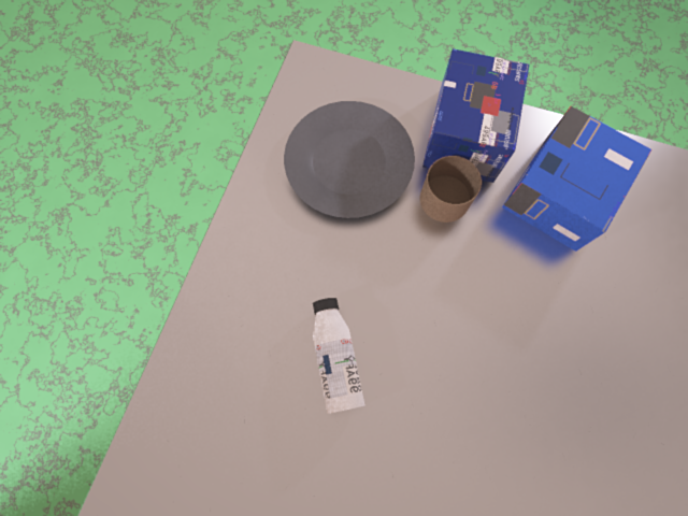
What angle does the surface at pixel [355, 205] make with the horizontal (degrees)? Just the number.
15
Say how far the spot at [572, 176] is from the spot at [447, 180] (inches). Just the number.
6
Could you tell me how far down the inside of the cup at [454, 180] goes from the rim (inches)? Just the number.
2
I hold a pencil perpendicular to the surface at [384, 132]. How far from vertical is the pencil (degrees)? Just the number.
19
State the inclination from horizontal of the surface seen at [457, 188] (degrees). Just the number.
1
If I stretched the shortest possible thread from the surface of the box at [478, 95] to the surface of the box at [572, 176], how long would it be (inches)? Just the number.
1
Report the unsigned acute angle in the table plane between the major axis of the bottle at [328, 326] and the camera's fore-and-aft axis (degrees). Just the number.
11
